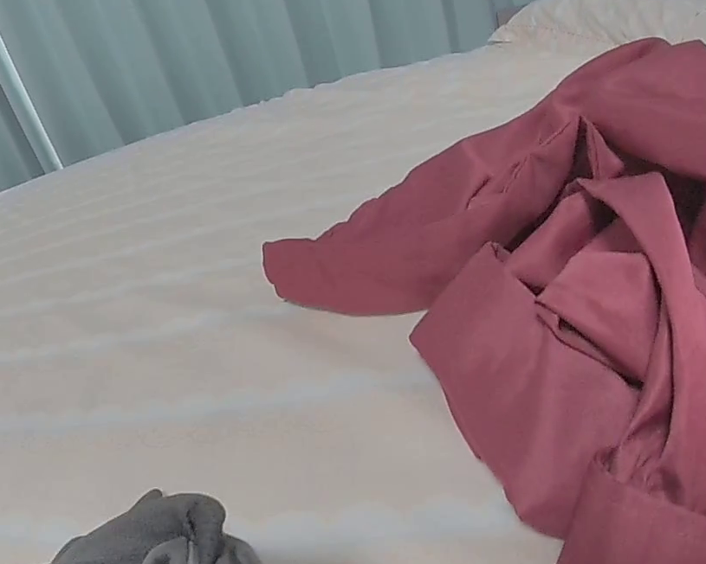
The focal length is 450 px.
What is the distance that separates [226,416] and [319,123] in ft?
1.759

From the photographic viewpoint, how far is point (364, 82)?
0.838 meters

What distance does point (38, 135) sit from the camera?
3.910ft

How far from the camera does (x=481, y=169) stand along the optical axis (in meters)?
0.335

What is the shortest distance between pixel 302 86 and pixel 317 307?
1168mm

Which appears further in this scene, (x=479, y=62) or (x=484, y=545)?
(x=479, y=62)

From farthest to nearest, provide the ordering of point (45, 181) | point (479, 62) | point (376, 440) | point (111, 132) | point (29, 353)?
1. point (111, 132)
2. point (45, 181)
3. point (479, 62)
4. point (29, 353)
5. point (376, 440)

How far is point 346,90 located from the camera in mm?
812

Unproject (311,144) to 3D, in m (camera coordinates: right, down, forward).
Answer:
(-0.047, -0.174, 0.570)

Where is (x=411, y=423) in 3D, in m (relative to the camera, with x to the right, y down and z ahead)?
(0.027, 0.061, 0.199)

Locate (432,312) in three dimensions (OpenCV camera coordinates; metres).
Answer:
(0.038, 0.014, 0.220)

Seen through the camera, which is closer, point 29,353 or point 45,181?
point 29,353

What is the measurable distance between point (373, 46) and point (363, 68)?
71 mm

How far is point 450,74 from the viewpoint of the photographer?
744mm

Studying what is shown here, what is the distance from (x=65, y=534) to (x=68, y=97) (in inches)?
56.36

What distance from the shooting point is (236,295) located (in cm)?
30.7

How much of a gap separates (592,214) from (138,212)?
485mm

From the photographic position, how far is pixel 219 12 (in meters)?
1.128

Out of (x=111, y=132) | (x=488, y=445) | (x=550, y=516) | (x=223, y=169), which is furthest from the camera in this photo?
(x=111, y=132)

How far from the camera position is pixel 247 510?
16.8cm

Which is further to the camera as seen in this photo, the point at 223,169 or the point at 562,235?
the point at 223,169

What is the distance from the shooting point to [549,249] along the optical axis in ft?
0.638

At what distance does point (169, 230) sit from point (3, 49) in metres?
1.262
